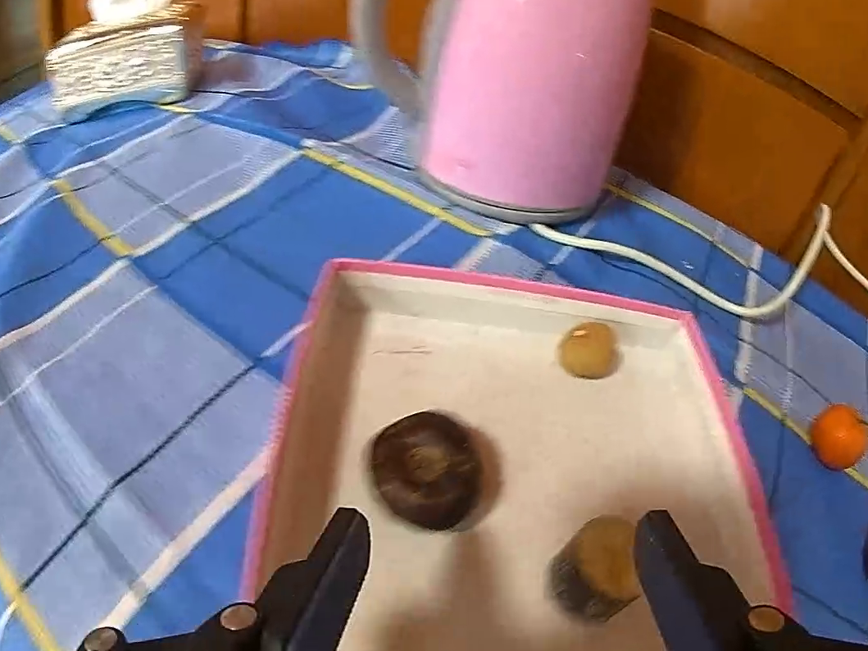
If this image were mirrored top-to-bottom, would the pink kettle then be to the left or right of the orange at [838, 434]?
Left
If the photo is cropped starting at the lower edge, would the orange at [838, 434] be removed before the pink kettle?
Yes
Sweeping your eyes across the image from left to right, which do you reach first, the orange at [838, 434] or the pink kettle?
The pink kettle
